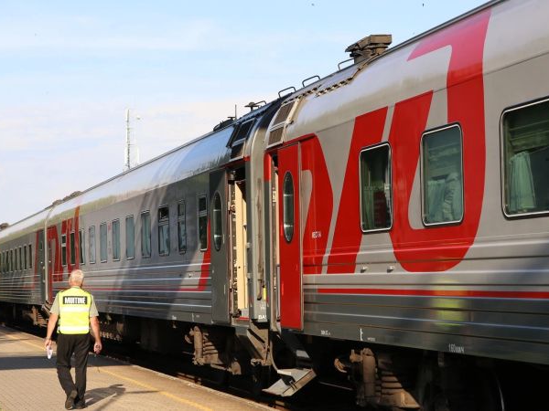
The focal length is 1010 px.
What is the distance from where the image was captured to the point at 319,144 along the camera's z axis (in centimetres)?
1047

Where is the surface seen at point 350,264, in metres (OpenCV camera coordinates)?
(0.73, 0.56, 9.62)

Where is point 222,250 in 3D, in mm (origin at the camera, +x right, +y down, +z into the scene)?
(-693, 607, 13576)

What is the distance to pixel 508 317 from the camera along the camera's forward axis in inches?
279

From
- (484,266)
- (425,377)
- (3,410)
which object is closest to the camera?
(484,266)

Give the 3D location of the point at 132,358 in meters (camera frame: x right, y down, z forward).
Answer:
(-3.14, 3.38, 22.32)

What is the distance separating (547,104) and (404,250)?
2.22 metres

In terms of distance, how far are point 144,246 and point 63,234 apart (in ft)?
27.5

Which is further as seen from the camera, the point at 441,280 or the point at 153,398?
the point at 153,398

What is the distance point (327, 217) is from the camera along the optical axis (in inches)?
401

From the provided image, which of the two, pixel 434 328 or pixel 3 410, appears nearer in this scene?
pixel 434 328

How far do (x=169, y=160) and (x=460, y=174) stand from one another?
1019cm

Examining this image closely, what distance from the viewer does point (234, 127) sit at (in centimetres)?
1417

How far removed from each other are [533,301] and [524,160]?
1.01 metres

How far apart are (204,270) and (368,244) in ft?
18.2

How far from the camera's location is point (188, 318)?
1529cm

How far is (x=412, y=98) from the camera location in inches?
338

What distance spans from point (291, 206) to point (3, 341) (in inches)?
709

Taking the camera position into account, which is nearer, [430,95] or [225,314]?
[430,95]

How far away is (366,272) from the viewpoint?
9292 millimetres

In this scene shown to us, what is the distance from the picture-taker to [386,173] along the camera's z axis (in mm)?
9066

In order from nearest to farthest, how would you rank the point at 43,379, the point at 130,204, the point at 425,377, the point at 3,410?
the point at 425,377, the point at 3,410, the point at 43,379, the point at 130,204

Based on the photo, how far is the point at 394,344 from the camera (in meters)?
8.77
